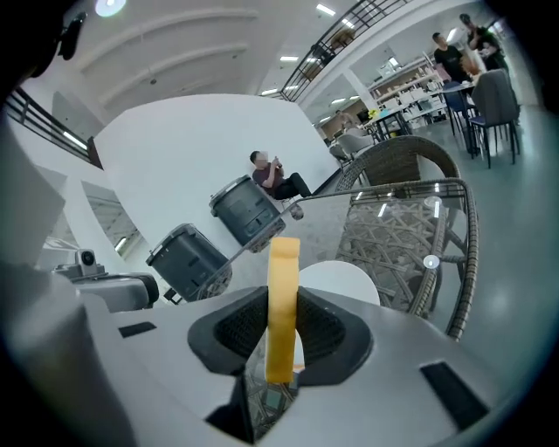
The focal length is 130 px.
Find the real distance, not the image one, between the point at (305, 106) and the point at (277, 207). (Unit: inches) 180.0 inches.
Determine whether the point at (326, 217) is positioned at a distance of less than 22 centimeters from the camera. No.
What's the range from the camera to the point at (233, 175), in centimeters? 189.0 centimeters.
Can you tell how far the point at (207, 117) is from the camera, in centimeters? 166.1 centimeters.
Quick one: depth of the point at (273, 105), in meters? 2.233 meters.
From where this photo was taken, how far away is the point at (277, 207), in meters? 2.052 meters.
